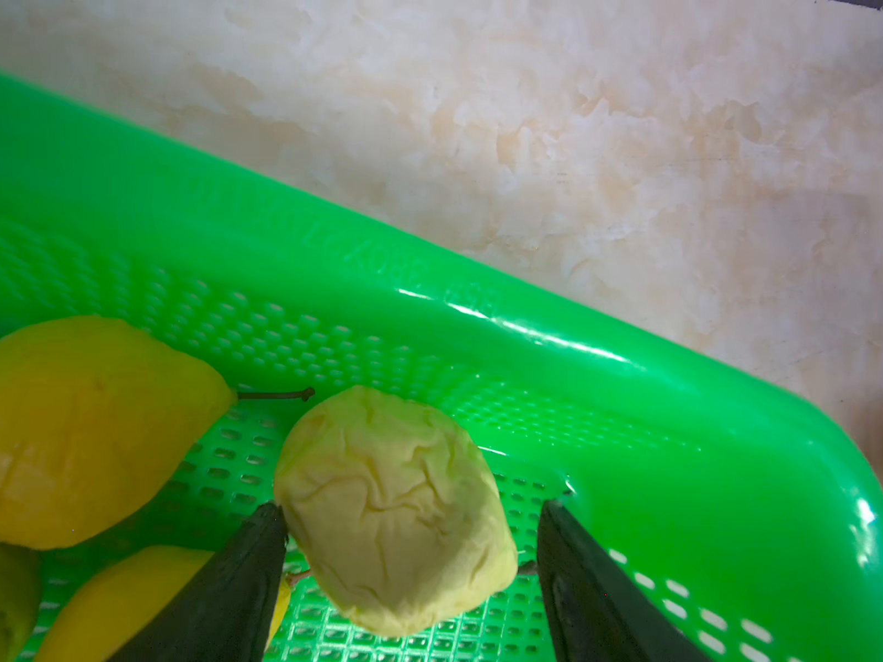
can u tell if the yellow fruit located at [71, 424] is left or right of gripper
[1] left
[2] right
[1]
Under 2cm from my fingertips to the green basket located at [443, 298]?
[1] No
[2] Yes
[1]
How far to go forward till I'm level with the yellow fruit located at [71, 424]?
0.2in
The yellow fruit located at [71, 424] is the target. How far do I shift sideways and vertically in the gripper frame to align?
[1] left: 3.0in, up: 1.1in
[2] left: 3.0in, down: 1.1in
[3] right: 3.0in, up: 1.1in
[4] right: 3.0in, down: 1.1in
[1]
